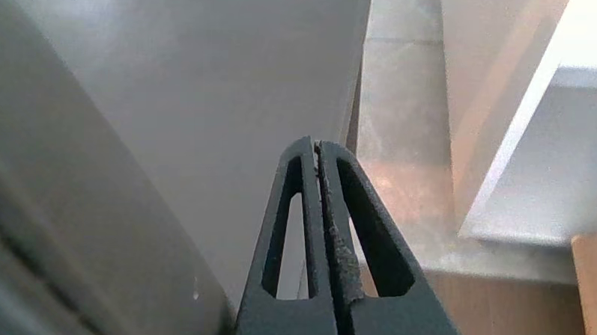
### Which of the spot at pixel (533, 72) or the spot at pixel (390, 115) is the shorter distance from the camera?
the spot at pixel (533, 72)

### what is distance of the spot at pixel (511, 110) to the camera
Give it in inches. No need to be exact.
21 inches

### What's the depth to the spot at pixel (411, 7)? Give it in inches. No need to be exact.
49 inches

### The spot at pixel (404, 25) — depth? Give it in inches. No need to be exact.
48 inches

